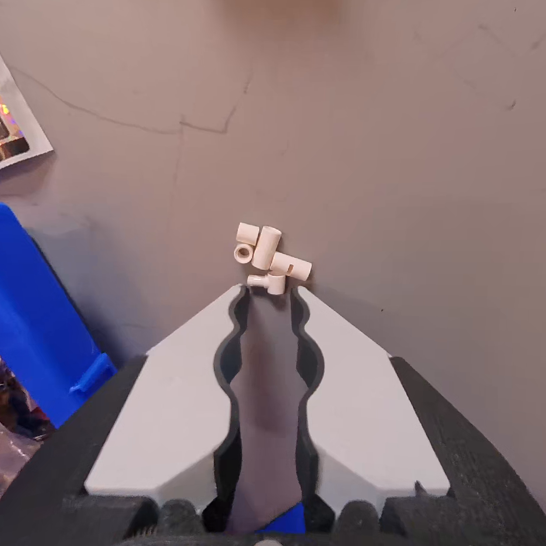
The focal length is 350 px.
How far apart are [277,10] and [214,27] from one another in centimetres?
2.1

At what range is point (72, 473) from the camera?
0.061 m

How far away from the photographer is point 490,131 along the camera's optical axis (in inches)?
5.30

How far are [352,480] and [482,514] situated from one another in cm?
2.2

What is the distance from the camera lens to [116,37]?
0.129m

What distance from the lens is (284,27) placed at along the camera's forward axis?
12.7 centimetres

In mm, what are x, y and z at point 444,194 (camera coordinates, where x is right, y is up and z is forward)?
(66, 28, 142)

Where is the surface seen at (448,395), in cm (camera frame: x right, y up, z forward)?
(8.8, -6.3, 17.1)

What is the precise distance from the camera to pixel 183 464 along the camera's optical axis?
0.063 metres

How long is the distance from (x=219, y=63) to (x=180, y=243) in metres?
0.065

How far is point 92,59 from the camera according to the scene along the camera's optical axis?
0.131m

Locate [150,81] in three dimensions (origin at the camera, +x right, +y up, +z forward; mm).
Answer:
(-43, 64, 132)

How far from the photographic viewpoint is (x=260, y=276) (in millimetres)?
153

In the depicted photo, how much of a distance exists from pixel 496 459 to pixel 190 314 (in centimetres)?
12.7

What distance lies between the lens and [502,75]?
129 millimetres

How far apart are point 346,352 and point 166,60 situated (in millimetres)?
114

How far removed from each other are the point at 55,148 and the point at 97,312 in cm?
6.8

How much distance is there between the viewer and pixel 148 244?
15.1 cm
